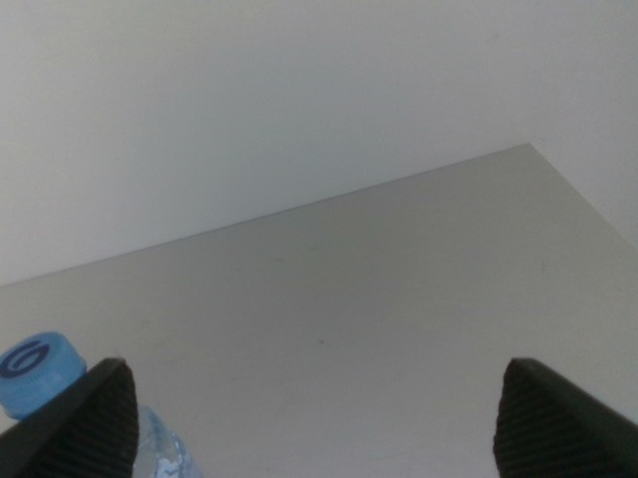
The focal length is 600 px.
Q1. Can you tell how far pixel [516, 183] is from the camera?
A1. I'd say 54.5 centimetres.

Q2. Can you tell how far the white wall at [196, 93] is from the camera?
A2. I'd say 54.4 centimetres.

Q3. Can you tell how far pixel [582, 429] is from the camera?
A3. I'd say 9.0 centimetres.

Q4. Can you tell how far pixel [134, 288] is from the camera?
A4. I'd say 55.8 centimetres.

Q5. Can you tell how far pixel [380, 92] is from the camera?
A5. I'd say 55.8 centimetres.

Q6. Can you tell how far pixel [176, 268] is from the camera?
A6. I'd say 56.9 centimetres.

